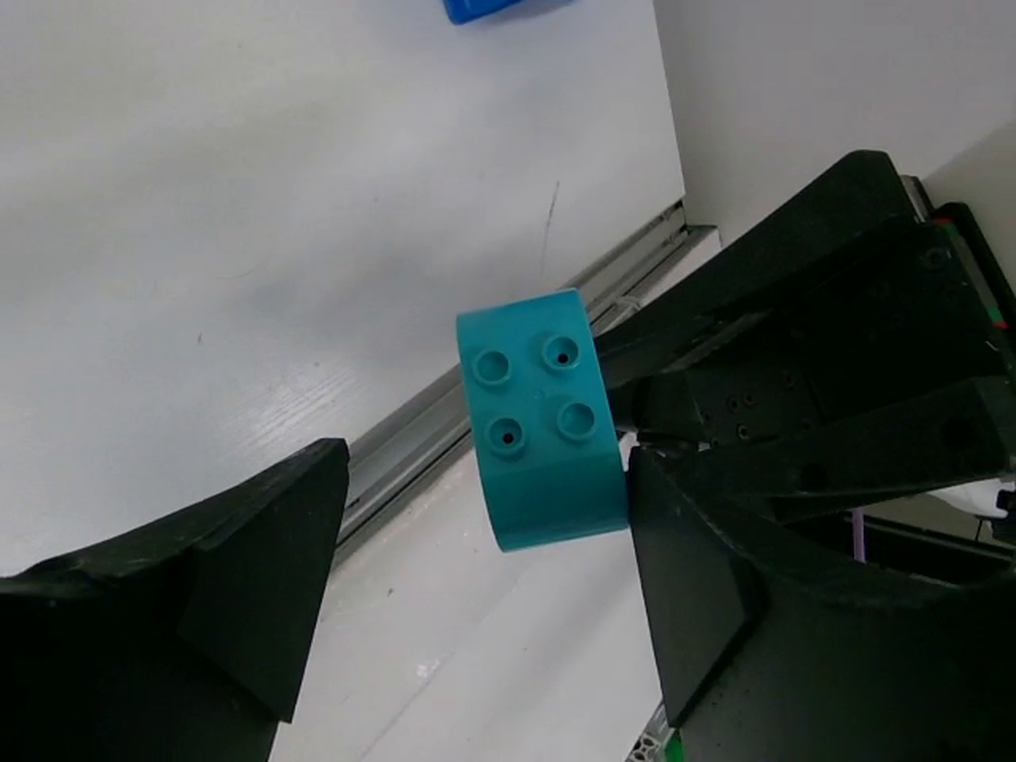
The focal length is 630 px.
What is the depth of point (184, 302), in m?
0.33
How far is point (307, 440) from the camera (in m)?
0.40
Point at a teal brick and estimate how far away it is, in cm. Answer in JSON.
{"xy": [537, 416], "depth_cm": 14.0}
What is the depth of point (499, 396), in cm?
14.2
